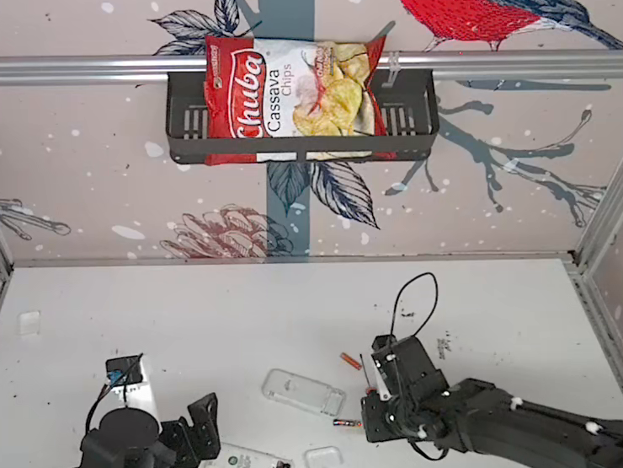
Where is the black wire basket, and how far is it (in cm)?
(412, 105), 96.8 cm
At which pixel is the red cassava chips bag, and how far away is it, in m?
(255, 88), 0.884 m
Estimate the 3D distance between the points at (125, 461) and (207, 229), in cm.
73.3
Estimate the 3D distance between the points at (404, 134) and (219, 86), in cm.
29.2
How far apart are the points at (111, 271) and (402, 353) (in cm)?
69.3
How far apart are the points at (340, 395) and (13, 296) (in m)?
0.668
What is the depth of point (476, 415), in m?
0.648
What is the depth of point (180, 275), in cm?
125.1
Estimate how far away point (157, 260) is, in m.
1.272
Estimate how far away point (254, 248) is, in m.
1.261
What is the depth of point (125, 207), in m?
1.187
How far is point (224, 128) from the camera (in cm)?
89.7
